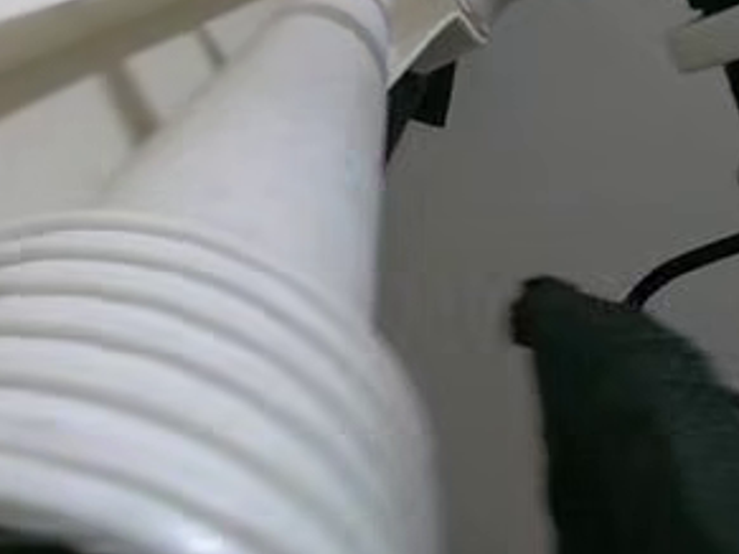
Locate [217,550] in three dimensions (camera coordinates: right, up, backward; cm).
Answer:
(-0.9, -1.6, -6.1)

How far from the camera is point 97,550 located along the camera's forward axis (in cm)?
6.1

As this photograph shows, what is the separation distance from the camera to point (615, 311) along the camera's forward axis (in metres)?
0.100

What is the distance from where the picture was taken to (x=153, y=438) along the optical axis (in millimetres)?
66

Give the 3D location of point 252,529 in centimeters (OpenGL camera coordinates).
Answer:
(-0.7, -1.5, -6.3)

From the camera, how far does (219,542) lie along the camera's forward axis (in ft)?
0.202

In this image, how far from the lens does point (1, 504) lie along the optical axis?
0.061 metres

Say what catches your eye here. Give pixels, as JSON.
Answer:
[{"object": "ribbed thread", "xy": [171, 458]}]

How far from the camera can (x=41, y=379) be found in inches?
2.71

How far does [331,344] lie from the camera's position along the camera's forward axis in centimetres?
8.3

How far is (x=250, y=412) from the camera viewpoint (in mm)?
71
